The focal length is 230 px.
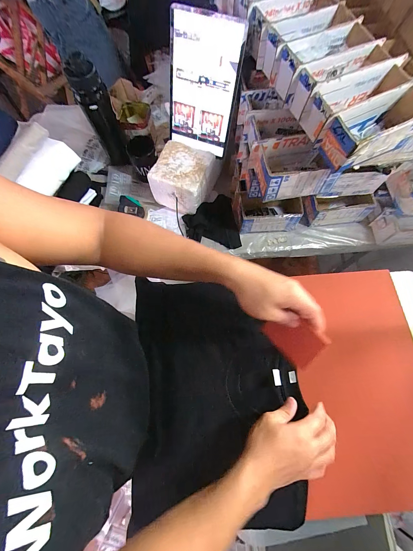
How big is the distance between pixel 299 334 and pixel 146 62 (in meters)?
1.348

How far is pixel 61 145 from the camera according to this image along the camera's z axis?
531 mm

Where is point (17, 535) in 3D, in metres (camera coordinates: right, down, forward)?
(-0.119, 0.165, 0.139)

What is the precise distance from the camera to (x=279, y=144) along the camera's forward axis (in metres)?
0.501

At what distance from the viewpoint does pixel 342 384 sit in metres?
0.427

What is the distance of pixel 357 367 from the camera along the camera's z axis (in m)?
0.435

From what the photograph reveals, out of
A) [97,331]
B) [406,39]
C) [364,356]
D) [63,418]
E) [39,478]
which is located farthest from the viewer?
[406,39]

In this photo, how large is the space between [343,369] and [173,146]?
680 mm

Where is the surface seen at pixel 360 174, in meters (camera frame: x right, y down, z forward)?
(0.359, -0.230, 0.556)

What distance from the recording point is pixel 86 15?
1.031m

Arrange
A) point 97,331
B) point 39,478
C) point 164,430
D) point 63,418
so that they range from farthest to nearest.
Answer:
1. point 164,430
2. point 97,331
3. point 63,418
4. point 39,478

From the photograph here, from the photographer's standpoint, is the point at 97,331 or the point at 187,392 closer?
the point at 97,331

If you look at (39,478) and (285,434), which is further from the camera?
(285,434)

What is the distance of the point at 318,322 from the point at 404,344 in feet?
0.864

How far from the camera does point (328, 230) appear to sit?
2.239ft

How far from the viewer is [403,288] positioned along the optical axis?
0.488 meters

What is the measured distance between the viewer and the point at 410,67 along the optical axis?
1.836 feet

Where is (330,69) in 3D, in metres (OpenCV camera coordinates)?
(0.230, -0.380, 0.458)

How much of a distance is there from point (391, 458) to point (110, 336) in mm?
500

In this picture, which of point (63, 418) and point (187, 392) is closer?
point (63, 418)

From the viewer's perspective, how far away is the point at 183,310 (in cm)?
47.7

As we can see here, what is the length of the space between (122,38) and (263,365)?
8.699 feet

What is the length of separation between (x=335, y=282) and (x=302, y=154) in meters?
0.289
